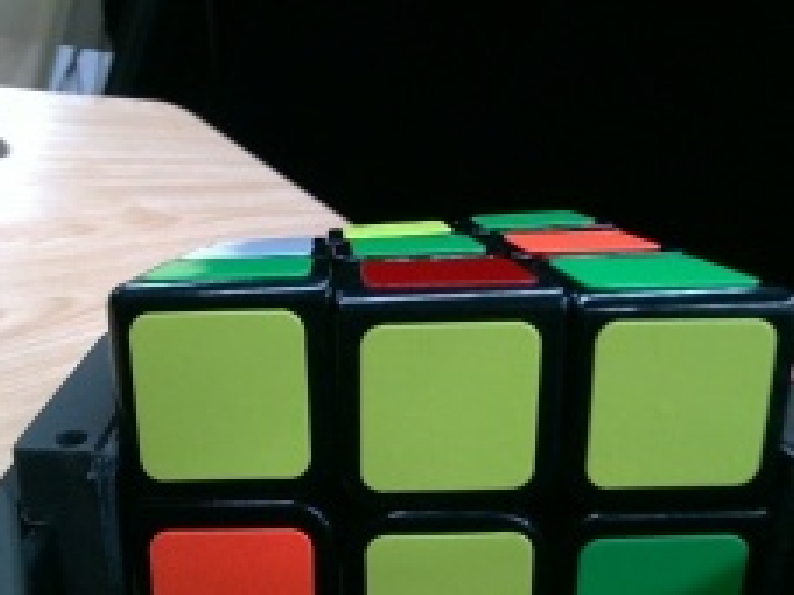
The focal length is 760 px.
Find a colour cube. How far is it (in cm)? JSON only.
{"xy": [452, 407], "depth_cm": 7.0}
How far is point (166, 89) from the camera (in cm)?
147.9
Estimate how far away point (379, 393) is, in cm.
7.0
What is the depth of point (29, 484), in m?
0.074
